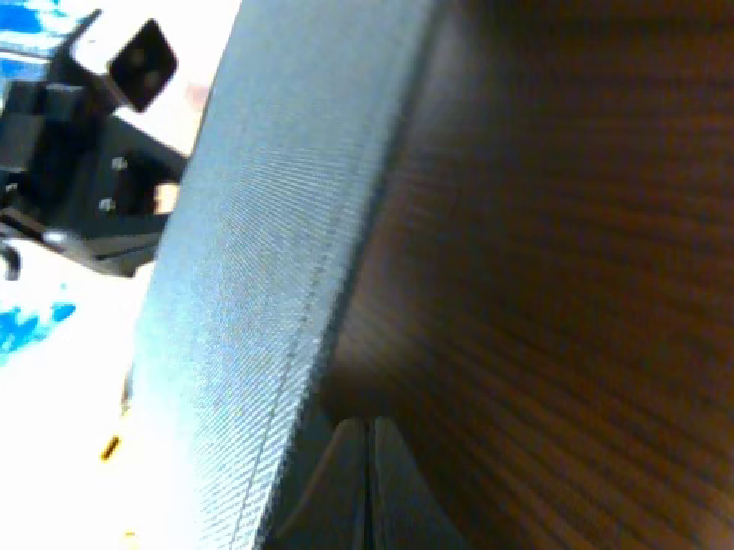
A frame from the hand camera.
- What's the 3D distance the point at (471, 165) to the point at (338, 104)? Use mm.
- approx. 62 mm
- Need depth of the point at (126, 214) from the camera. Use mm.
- approx. 234 mm
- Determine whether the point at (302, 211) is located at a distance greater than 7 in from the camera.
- no
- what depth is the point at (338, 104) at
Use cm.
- approx. 12.1 cm
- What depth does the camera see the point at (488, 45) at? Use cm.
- approx. 16.9 cm
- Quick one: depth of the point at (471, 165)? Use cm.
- approx. 16.7 cm
